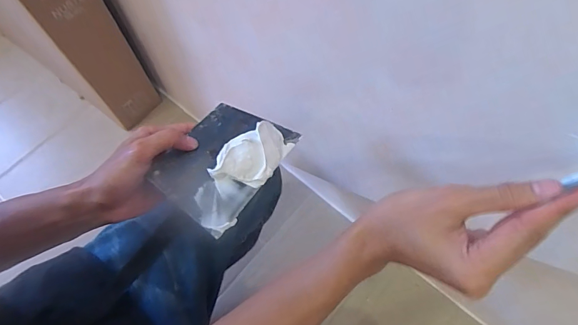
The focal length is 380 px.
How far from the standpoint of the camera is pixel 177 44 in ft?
2.226

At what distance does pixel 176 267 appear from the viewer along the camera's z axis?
19.50 inches

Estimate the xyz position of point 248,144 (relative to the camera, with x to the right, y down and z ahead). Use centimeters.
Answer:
(-4.1, -1.8, 37.4)

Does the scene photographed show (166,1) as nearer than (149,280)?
No

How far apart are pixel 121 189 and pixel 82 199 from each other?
0.038m

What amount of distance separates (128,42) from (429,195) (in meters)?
0.685

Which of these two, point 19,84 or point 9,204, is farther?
point 19,84

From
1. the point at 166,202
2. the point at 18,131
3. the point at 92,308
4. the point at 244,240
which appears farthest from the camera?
the point at 18,131

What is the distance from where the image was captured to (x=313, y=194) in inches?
34.11

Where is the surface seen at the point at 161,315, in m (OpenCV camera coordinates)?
(-0.159, 0.191, 0.469)

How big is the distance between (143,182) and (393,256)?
24.1 cm

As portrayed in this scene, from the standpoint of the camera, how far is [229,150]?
37.0 centimetres

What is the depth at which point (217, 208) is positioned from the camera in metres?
0.349

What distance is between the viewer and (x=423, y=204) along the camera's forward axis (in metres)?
0.261

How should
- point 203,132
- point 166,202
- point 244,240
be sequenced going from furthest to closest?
point 244,240 → point 166,202 → point 203,132

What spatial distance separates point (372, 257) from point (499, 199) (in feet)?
0.324

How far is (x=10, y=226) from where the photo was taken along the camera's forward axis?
0.358 meters

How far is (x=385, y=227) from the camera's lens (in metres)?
0.280

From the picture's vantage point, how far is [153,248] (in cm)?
49.4

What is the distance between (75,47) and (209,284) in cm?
50.0

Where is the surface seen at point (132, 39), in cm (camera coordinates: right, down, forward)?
(-30.4, -23.9, 73.3)

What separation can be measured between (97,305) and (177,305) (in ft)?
0.308
